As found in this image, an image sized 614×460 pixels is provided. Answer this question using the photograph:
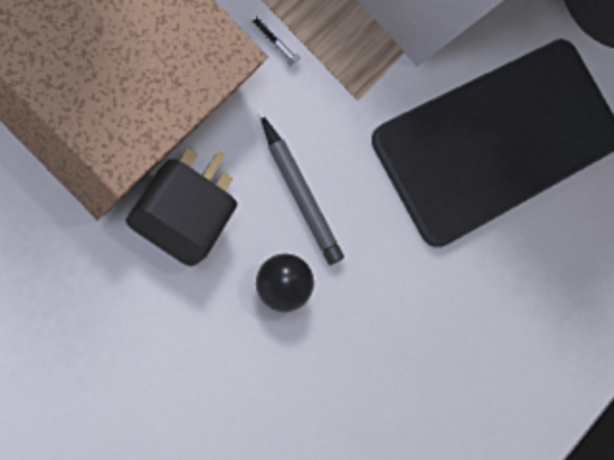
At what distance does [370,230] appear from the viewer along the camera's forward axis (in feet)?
2.12

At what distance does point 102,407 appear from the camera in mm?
570

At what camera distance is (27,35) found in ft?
1.80

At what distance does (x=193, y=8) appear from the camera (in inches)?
23.05

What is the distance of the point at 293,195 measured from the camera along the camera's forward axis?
628 millimetres

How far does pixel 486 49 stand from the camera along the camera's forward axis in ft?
2.31

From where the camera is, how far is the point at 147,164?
1.828ft

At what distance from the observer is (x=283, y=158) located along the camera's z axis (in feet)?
2.06
